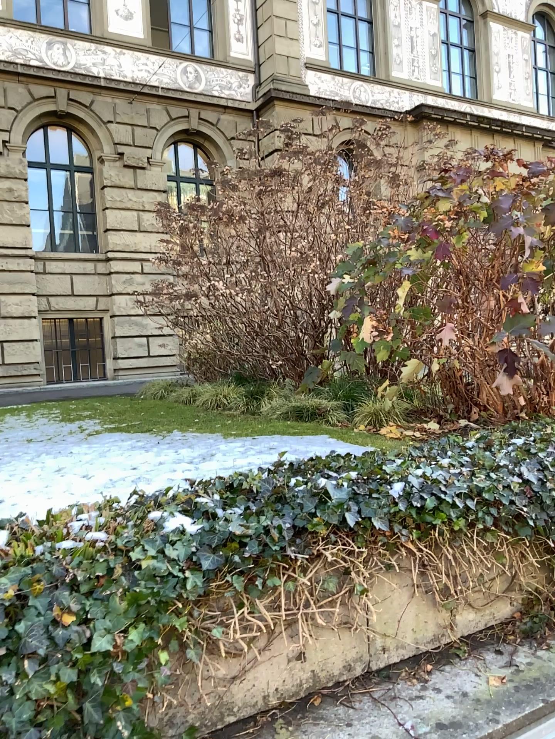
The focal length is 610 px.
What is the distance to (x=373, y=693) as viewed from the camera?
73.3 inches

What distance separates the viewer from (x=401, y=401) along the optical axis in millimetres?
4484

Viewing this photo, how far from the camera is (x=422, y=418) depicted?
464cm

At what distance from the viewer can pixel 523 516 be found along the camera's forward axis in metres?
2.21

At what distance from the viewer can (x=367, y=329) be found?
12.5 feet

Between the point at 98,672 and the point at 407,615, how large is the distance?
1.10 metres

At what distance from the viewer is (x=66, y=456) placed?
375 centimetres

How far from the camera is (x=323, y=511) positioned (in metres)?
1.90

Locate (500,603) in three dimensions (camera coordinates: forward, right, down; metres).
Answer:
(2.27, 0.83, 0.90)

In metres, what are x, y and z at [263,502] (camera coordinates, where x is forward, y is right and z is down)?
(1.96, -0.04, 0.45)

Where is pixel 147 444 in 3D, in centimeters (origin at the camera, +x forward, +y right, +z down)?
(403, -85, 55)

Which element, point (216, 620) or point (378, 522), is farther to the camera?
point (378, 522)

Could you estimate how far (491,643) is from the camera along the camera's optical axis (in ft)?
6.91

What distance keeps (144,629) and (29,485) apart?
6.10ft

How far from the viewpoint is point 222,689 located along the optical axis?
5.60 ft

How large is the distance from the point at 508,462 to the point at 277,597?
43.1 inches

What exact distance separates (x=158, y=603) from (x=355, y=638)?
2.49 ft

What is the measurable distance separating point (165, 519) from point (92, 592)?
0.39 metres

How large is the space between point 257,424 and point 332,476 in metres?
2.64
